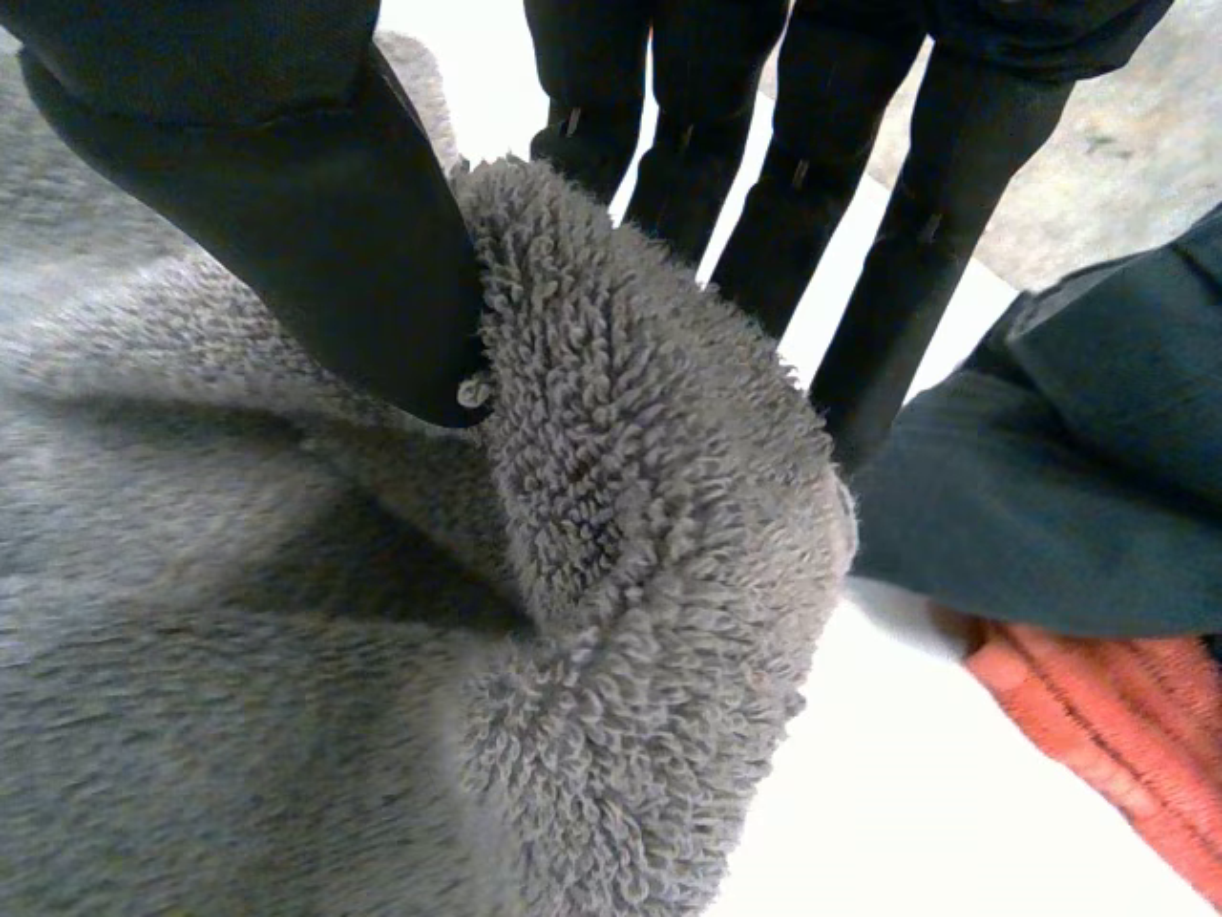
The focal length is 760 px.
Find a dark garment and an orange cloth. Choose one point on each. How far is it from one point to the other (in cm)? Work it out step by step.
Dark garment: at (1051, 478), depth ~ 23.3 cm
Orange cloth: at (1127, 736), depth ~ 23.7 cm
Offset across the image ~ 8.6 cm
Depth offset = 23.7 - 23.3 = 0.4 cm
Straight-line distance = sqrt(offset across the image**2 + depth offset**2) = sqrt(8.6**2 + 0.4**2) = 8.6 cm
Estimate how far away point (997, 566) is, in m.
0.217
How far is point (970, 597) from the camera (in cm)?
21.7
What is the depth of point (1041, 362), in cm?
23.5
